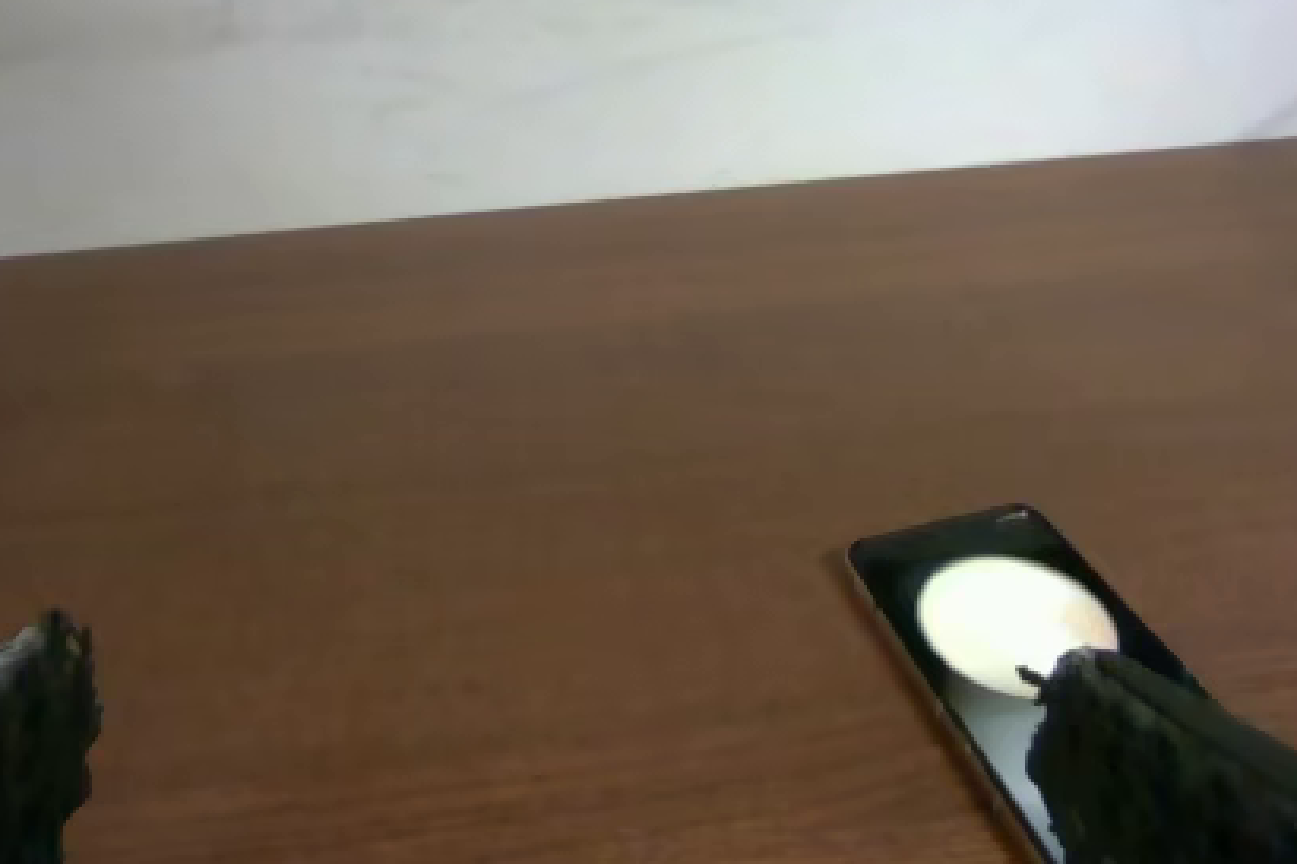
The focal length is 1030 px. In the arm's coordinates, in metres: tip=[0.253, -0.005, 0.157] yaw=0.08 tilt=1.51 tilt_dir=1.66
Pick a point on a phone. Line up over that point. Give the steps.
Phone: pixel (988, 716)
Where the gripper would land: below the image
Error right in the image ≈ 0.098 m
Error up in the image ≈ 0.131 m
Image right, in the arm's axes = (cos(yaw), sin(yaw)) = (cos(0.08), sin(0.08)) = (0.997, 0.080)
Image up, in the arm's axes = (-sin(yaw), cos(yaw)) = (-0.080, 0.997)
Move = error right * image right + error up * image up = 0.098 * (0.997, 0.080) + 0.131 * (-0.080, 0.997) = (0.087, 0.138) m
New position = tip + move = (0.253, -0.005) + (0.087, 0.138) = (0.340, 0.133) m
Length of the move = sqrt(0.087^2 + 0.138^2) = 0.163 m
Lined up already (within 0.02 m)? 0.163 >= 0.02, so no
